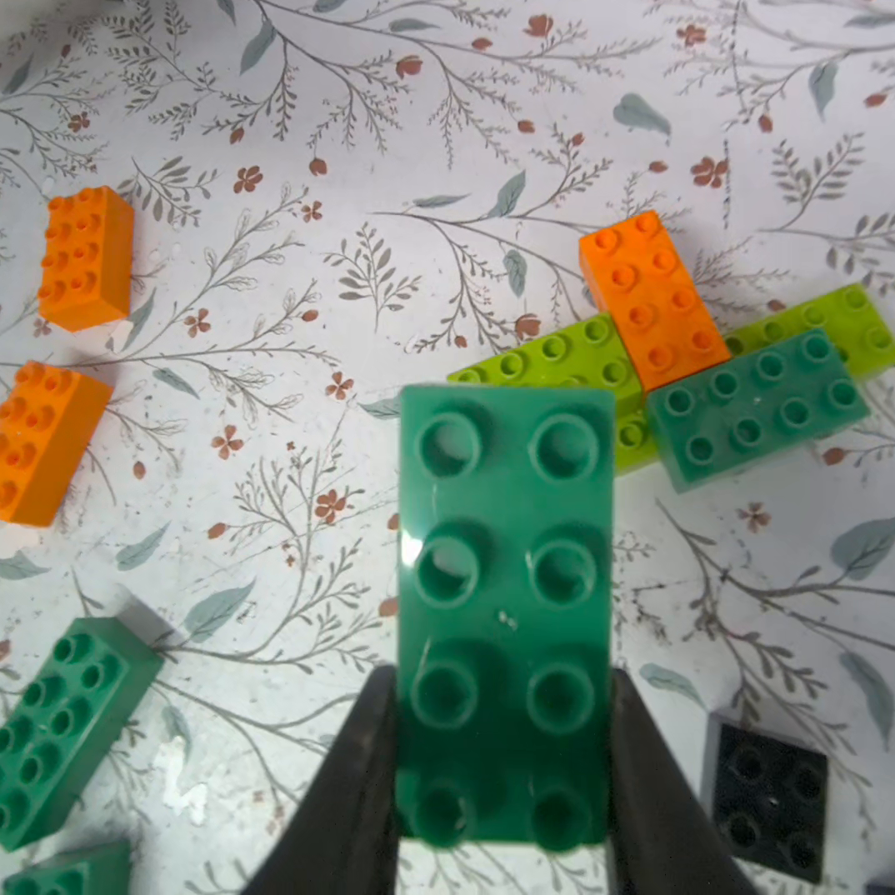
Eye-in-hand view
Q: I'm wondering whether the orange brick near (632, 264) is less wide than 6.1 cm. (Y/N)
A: Y
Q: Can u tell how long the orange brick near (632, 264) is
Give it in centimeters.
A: 6.0
